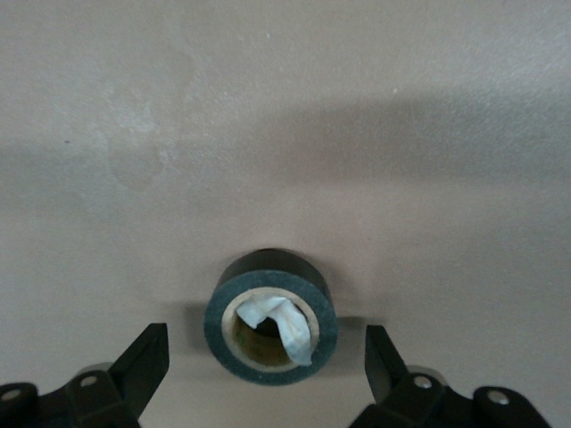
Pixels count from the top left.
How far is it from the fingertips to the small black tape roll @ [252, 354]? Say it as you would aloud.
three centimetres
